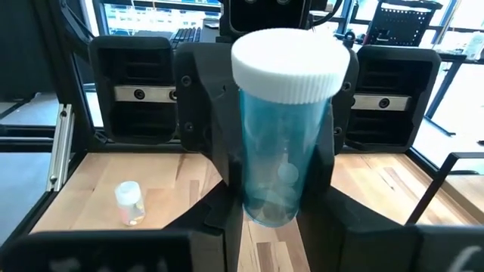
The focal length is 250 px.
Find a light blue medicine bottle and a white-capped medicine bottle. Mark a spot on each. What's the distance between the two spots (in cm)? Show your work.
Light blue medicine bottle: at (290, 61), depth ~ 6.3 cm
White-capped medicine bottle: at (128, 193), depth ~ 33.9 cm
Difference across the image ~ 20.1 cm
Depth difference = 33.9 - 6.3 = 27.6 cm
Straight-line distance = sqrt(difference across the image**2 + depth difference**2) = sqrt(20.1**2 + 27.6**2) = 34.1 cm
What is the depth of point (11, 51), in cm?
231.9
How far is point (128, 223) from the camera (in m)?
0.36
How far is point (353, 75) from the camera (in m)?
0.13
